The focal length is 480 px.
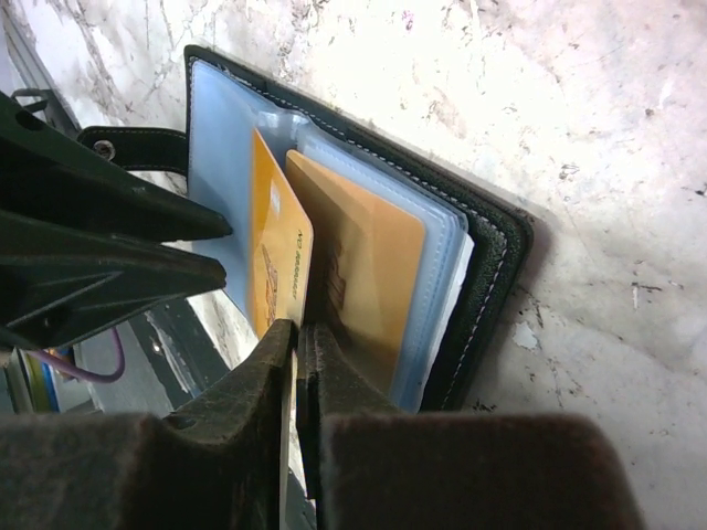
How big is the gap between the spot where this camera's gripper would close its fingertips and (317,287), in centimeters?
1.4

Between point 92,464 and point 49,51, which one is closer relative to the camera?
point 92,464

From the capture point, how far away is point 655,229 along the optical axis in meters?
0.083

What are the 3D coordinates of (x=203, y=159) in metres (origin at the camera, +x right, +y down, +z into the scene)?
(-0.060, -0.042, 0.188)

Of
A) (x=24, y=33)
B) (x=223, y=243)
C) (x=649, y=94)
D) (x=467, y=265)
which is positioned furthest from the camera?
(x=24, y=33)

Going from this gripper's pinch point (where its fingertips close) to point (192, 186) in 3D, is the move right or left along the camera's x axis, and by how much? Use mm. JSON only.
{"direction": "left", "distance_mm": 52}

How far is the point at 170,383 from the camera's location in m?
0.344

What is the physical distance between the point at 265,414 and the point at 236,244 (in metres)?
0.119

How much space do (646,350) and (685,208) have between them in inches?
1.04

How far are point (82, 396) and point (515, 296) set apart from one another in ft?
7.855

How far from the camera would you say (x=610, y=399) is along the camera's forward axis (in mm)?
97

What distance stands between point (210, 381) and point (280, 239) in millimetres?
167

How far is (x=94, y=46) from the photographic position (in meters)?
0.294

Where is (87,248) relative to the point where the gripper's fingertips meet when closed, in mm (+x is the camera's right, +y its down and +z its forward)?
(-71, -25, 5)

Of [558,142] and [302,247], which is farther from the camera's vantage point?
[302,247]

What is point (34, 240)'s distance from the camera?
14.4cm

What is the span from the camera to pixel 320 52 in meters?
0.135

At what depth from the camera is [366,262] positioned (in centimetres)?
12.6

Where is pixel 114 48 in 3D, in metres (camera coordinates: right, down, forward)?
(-0.137, -0.125, 0.265)

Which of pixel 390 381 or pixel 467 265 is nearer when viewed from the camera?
pixel 467 265

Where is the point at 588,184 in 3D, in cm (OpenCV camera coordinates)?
(4.3, -1.5, 9.0)

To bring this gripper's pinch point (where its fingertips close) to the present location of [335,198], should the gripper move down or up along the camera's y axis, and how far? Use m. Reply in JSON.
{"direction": "up", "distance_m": 0.037}

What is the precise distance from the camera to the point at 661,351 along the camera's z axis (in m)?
0.088

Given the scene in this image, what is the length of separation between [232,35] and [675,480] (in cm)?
17.6

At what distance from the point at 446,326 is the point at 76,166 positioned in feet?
0.452

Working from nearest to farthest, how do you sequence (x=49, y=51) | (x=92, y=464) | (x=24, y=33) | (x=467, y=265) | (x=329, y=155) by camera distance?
(x=92, y=464) → (x=467, y=265) → (x=329, y=155) → (x=49, y=51) → (x=24, y=33)

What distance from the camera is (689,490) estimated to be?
90 mm
